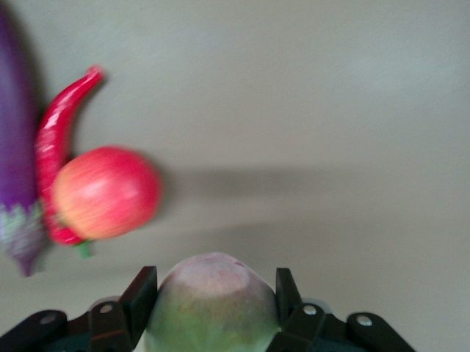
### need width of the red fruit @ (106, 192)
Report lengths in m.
Just about 0.08 m.

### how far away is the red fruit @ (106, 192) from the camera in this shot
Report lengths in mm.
Close to 208 mm.

